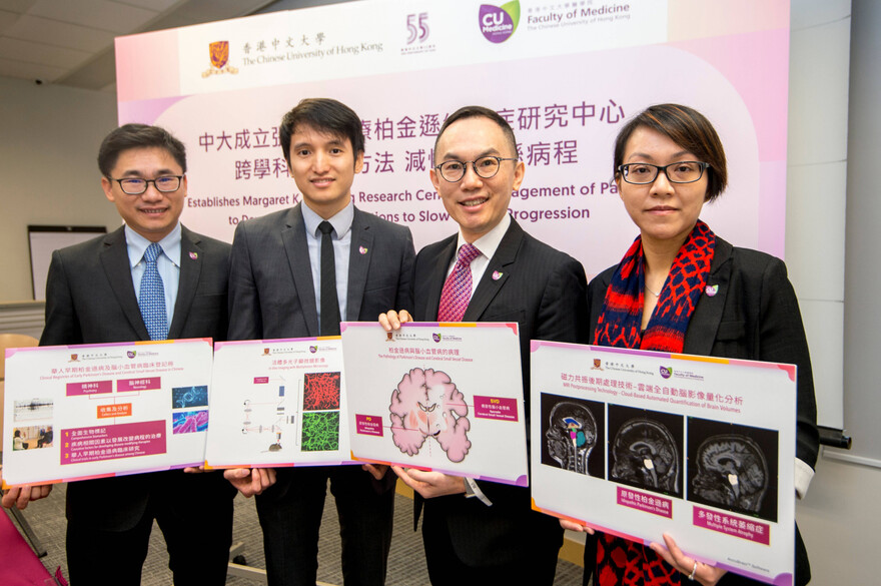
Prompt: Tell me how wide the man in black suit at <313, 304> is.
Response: 38.1 cm

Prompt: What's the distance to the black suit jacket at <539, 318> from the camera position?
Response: 108.0 cm

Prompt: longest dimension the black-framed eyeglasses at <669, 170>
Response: 14.4 cm

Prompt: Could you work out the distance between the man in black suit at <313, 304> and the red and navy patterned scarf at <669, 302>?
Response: 67.3 cm

